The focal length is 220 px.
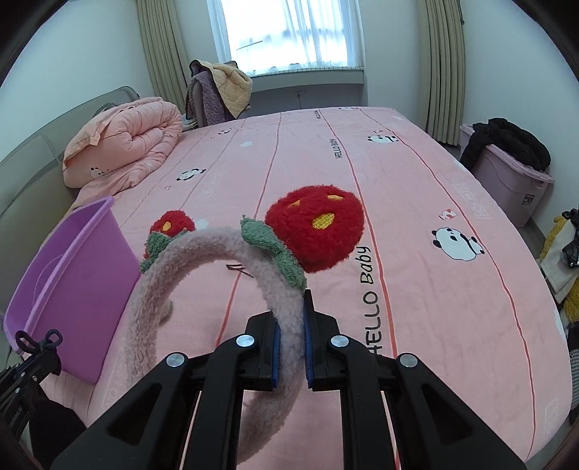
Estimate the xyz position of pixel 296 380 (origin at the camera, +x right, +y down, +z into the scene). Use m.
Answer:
(0.002, 0.058, 0.085)

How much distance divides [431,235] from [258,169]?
547mm

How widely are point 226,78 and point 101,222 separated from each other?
171.3cm

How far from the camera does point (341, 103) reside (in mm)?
2329

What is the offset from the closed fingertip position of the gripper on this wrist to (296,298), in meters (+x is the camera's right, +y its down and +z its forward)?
(0.002, -0.012, -0.025)

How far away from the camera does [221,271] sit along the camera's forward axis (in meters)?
0.396

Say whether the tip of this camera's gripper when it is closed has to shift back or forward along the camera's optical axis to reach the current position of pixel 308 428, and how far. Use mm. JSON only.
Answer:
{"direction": "forward", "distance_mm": 68}

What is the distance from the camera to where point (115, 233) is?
1.132 feet

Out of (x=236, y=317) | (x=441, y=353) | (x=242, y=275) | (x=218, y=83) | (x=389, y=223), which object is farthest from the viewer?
(x=218, y=83)

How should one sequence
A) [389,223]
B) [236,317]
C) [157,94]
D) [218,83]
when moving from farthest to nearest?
[157,94], [218,83], [389,223], [236,317]

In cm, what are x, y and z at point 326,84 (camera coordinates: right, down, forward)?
(42.9, -198.1, 216.6)

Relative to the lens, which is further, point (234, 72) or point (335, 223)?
point (234, 72)

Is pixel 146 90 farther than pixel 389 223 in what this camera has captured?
Yes

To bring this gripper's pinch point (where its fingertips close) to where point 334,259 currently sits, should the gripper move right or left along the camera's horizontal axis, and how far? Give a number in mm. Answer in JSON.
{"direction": "right", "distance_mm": 23}

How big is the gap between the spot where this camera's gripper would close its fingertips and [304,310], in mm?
29

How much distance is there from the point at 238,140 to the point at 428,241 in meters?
0.959

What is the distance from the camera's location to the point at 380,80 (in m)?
1.625

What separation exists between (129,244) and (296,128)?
0.886m

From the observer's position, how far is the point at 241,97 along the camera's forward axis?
5.011 ft

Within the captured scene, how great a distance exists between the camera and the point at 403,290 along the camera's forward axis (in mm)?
312

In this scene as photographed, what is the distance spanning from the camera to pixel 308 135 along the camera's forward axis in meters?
0.875

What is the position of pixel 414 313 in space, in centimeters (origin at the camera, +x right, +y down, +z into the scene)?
(18.1, 9.8, 28.1)

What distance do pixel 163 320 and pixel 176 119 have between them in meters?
1.361

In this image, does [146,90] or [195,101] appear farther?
[146,90]

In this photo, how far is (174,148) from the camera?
46.24 inches

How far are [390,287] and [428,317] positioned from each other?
0.079 meters

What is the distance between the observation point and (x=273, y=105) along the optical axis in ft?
7.930
